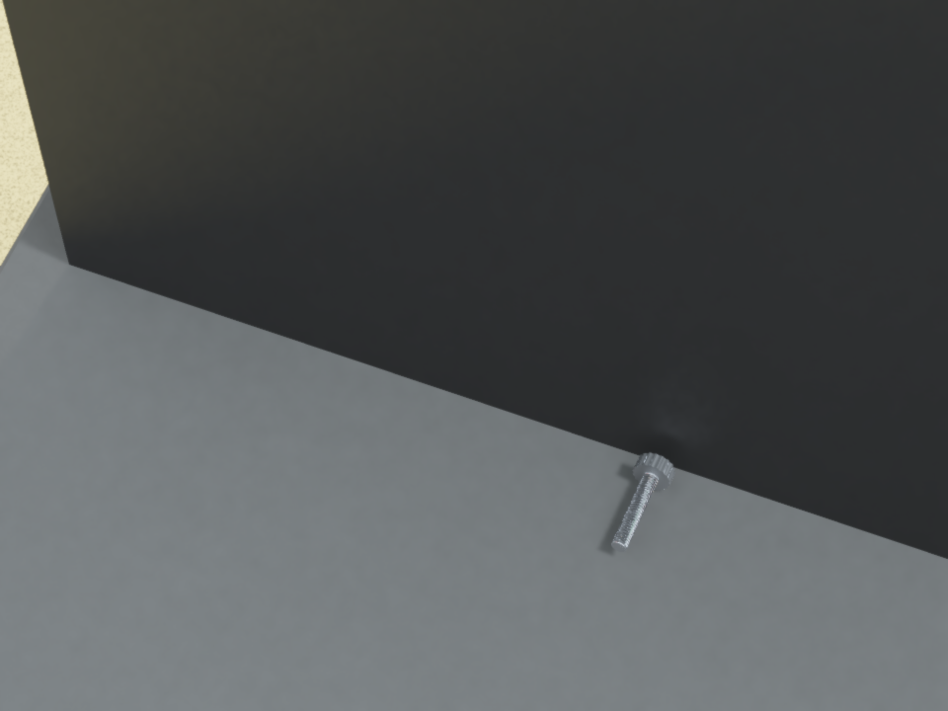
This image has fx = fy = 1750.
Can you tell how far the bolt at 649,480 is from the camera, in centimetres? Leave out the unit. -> 31.5
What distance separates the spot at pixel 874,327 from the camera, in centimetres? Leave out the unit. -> 27.4
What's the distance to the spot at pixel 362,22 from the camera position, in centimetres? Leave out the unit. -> 26.7
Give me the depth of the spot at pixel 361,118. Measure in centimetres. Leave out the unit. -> 28.3
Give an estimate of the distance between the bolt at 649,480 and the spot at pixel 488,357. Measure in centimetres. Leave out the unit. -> 3.7
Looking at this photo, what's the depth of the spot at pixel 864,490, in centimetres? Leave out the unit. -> 30.6
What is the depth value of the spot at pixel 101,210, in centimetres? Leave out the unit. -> 33.2
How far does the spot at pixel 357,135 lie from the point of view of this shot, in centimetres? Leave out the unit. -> 28.7
